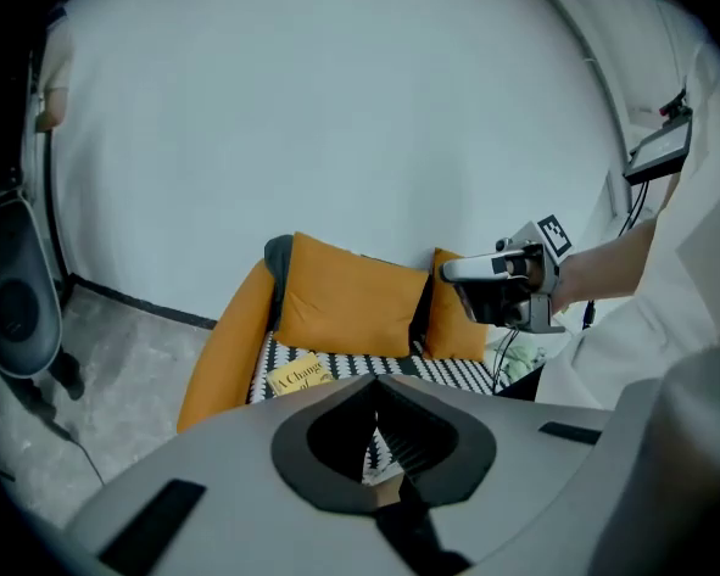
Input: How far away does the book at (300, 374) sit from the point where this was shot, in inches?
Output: Around 19.2 inches.
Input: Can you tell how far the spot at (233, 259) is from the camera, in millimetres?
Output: Its depth is about 724 millimetres.
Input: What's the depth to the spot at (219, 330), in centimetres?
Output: 37.9 centimetres.
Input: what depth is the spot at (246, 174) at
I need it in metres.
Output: The camera is 0.592 metres from the spot at (246, 174).
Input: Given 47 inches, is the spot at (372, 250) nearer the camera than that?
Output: yes
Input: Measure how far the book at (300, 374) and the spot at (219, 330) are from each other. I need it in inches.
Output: They're about 9.6 inches apart.
